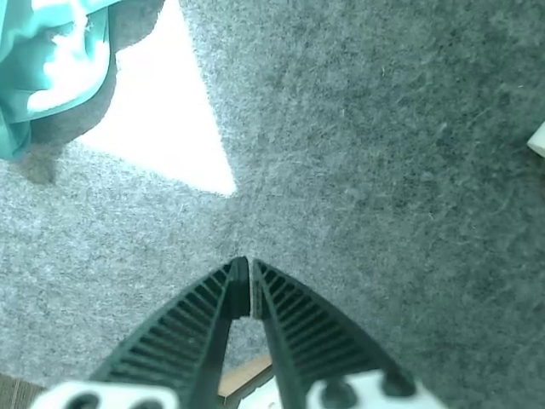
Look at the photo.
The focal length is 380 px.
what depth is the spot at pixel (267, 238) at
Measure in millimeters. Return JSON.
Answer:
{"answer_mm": 227}
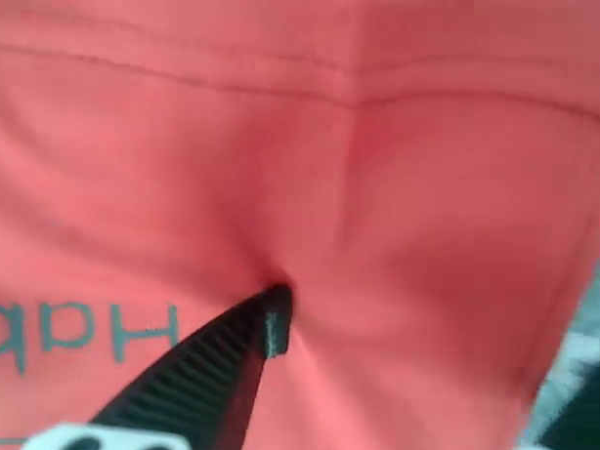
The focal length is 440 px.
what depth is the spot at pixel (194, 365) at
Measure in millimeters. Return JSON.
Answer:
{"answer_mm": 96}
